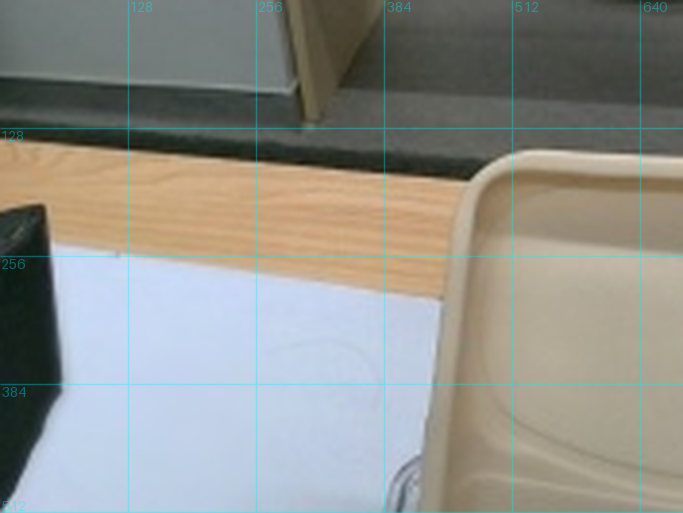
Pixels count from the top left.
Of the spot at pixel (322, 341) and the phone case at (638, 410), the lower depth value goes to the phone case at (638, 410).
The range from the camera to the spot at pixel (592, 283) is 15 cm.
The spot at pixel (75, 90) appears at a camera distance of 166 cm.
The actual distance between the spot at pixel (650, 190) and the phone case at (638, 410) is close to 4 cm.
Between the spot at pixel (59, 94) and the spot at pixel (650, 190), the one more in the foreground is the spot at pixel (650, 190).
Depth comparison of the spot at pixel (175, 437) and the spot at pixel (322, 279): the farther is the spot at pixel (322, 279).
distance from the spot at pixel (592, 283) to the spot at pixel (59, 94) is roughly 168 cm
